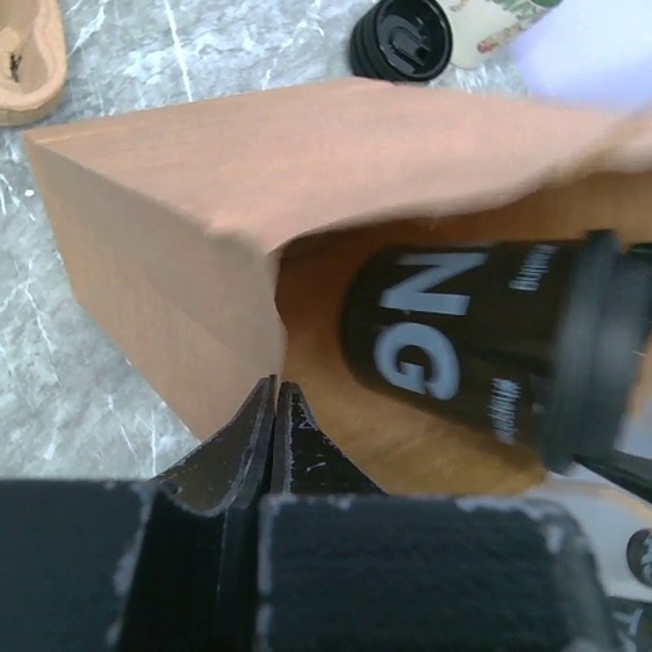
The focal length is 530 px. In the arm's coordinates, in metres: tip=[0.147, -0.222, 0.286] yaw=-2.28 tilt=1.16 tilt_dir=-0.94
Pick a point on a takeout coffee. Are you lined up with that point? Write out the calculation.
Takeout coffee: at (516, 340)
Going straight down, the gripper lands at: (215, 405)
Offset right in the picture ≈ 0.071 m
Offset up in the picture ≈ 0.019 m
Picture right, in the arm's axes = (cos(yaw), sin(yaw)) = (cos(-2.28), sin(-2.28)) = (-0.651, -0.759)
Picture up, in the arm's axes = (-sin(yaw), cos(yaw)) = (0.759, -0.651)
Move = offset right · picture right + offset up · picture up = 0.071 · (-0.651, -0.759) + 0.019 · (0.759, -0.651) = (-0.032, -0.066) m
Target = tip + move = (0.147, -0.222) + (-0.032, -0.066) = (0.115, -0.288) m
Distance to move = √((-0.032)² + (-0.066)²) = 0.073 m
Lined up (within 0.02 m)? 0.073 ≥ 0.02, so no
